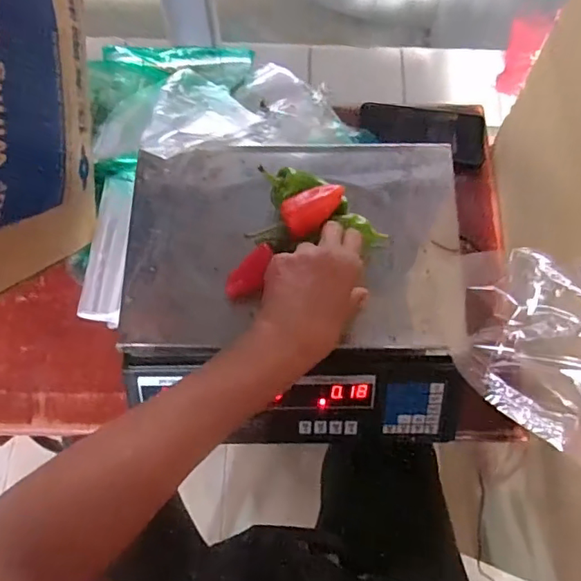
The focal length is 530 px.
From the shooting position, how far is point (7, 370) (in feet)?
2.004

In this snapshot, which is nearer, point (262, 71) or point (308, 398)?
point (308, 398)

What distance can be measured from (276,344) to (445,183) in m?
0.294

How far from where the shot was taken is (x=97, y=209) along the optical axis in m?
0.671

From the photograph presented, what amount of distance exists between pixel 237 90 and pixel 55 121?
0.278 metres

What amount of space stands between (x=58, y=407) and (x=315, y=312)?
0.355 metres

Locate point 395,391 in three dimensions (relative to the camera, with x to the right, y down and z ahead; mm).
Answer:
(107, 104, 546)

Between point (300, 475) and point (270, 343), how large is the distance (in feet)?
2.234

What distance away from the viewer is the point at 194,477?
3.346ft

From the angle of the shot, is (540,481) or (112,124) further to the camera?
(112,124)

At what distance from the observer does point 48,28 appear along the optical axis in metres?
0.480

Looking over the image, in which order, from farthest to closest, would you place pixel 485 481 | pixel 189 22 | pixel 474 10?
1. pixel 474 10
2. pixel 485 481
3. pixel 189 22

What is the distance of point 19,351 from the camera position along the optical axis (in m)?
0.619

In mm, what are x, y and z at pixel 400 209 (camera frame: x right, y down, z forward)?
(115, -84, 561)

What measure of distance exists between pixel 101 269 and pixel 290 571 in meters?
0.403

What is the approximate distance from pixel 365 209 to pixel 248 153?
0.455 feet

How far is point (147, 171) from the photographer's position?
0.576 meters

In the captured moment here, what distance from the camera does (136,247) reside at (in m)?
0.547

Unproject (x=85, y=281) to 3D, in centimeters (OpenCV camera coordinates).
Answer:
(-24.7, -1.1, 64.1)

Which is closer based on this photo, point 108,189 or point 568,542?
point 568,542

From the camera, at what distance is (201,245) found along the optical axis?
54.7 centimetres

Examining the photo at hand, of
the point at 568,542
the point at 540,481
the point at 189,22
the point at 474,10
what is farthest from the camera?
the point at 474,10

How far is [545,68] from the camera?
1.841 feet
